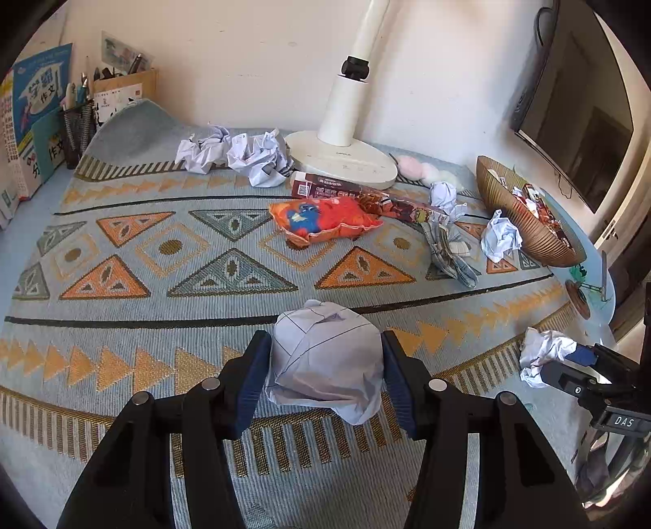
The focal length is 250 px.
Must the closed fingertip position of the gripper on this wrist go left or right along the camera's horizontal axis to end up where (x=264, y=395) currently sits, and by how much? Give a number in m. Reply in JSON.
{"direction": "left", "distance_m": 0.030}

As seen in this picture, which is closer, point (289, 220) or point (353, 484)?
point (353, 484)

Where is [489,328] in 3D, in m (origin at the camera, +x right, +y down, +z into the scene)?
(0.149, 0.050, 0.184)

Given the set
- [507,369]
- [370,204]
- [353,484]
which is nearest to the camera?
[353,484]

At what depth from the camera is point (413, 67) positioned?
292 mm

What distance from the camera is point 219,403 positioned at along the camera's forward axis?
6.7cm

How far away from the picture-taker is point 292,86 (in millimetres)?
297

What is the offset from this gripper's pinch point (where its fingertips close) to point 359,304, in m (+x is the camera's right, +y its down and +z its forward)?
(0.026, -0.012, 0.040)

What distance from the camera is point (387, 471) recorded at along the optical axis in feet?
0.33

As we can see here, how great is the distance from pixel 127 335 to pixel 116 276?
51 millimetres

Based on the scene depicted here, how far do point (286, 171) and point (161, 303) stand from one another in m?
0.17

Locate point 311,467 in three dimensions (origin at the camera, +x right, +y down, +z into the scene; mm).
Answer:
(-6, 96, 96)

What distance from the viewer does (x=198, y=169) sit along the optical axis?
0.22 metres

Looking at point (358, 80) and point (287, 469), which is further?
point (358, 80)

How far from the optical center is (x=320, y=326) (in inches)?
4.22

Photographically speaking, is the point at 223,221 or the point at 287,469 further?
the point at 223,221

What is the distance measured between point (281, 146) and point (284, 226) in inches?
3.48

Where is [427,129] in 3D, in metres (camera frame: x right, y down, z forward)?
(0.199, -0.274, 0.394)

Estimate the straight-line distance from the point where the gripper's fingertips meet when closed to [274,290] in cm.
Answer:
5.0

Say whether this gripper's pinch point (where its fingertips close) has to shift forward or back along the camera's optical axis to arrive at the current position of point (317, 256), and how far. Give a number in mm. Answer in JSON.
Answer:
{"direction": "forward", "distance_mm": 60}

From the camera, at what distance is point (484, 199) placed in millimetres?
321

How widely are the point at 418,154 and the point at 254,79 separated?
329 mm

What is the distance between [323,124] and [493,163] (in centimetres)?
34.3

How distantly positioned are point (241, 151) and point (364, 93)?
0.19 meters

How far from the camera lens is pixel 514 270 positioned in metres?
0.26

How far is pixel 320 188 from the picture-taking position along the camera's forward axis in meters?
0.23

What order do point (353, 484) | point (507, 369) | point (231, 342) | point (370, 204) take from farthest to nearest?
point (370, 204) → point (507, 369) → point (231, 342) → point (353, 484)
